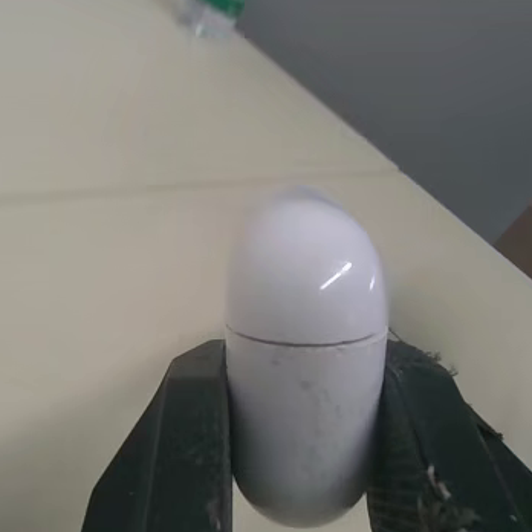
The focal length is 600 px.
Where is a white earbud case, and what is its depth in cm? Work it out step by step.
Location: (306, 309)
Edge pixels: (227, 360), (384, 360)
Size in pixels = 384 - 227 = 157 px
Real size ≈ 2.0 cm
Depth = focal length · real size / size in pixels = 600 · 2.0 / 157 = 7.6 cm
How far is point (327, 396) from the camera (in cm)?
7.2
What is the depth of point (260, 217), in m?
0.075
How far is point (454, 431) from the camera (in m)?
0.066
